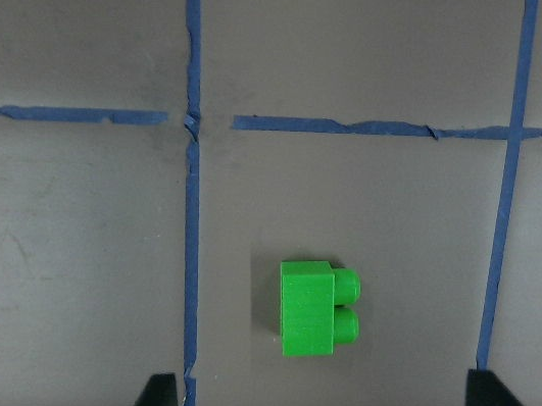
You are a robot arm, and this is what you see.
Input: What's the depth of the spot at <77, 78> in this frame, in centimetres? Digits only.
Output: 33.7
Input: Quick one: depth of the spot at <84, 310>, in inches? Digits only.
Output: 14.6
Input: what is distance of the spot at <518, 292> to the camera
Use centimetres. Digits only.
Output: 37.7
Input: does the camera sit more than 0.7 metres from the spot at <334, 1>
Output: nope
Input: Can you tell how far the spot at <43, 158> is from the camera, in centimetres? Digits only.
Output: 34.7
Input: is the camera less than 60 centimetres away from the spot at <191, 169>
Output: yep
